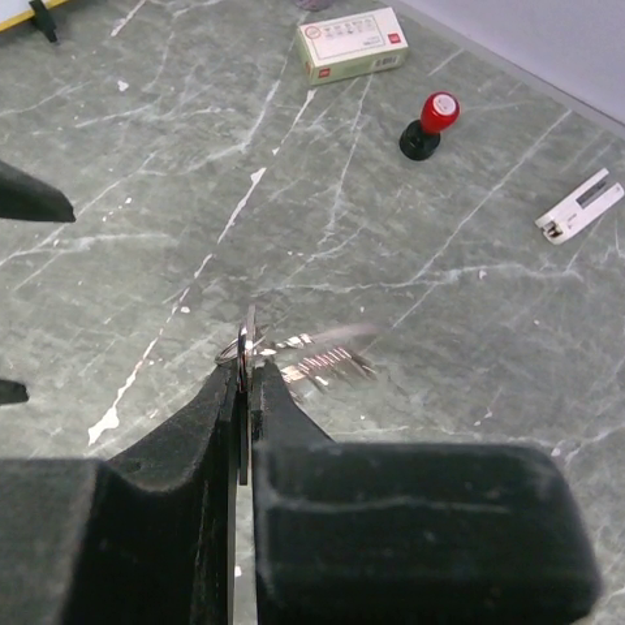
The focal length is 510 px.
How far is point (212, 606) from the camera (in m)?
0.08
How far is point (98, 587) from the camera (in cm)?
3.1
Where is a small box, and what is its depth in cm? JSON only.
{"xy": [358, 44], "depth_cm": 55.5}
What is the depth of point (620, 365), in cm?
54.2
